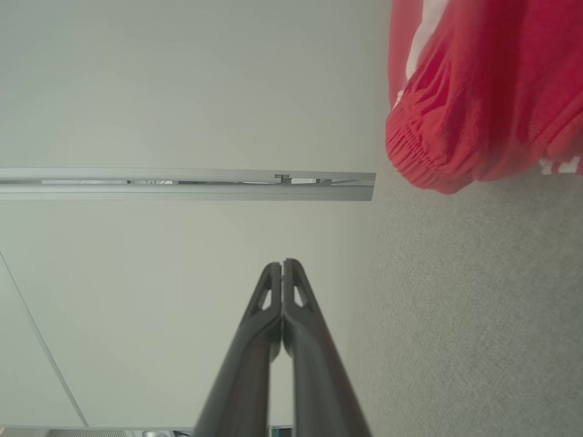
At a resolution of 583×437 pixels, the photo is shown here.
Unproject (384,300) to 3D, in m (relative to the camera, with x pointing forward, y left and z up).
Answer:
(0.361, -0.110, -0.097)

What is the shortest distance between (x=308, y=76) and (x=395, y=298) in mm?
441

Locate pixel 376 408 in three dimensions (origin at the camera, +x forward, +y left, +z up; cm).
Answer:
(40.6, -11.5, -25.8)

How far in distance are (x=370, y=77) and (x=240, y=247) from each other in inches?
18.21

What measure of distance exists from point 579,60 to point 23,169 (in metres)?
0.82

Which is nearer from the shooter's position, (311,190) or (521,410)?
(521,410)

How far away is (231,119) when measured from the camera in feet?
1.94

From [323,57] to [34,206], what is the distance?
68.0 centimetres

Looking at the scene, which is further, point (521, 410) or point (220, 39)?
point (220, 39)

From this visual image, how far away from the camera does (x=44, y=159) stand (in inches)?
23.05

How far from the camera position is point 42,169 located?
1.918ft

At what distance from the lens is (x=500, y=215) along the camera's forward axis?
172 millimetres

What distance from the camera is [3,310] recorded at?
0.71m

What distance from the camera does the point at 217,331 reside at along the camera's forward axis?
0.81m

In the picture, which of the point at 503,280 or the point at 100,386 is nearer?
the point at 503,280

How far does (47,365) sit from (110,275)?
1.293 ft

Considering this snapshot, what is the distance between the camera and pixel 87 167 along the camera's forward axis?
1.968ft

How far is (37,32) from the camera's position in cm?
49.0

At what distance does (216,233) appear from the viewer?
69.6 cm

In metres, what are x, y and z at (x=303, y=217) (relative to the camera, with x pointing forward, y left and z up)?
(0.707, -0.027, 0.002)

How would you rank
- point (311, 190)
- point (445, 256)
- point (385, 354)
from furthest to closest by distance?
point (311, 190) → point (385, 354) → point (445, 256)

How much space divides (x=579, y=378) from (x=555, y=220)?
0.07 m

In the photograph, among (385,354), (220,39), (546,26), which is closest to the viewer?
(546,26)
